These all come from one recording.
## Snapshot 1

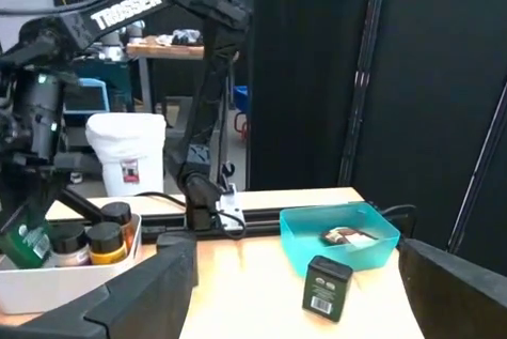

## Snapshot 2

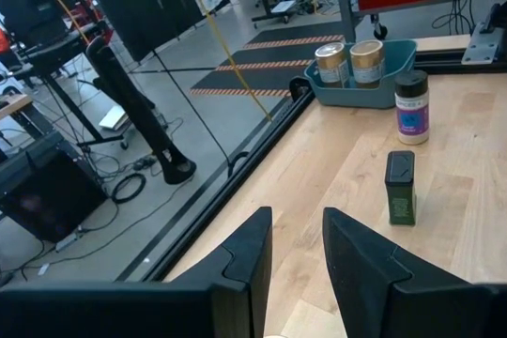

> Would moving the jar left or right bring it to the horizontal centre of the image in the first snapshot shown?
right
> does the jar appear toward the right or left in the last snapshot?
right
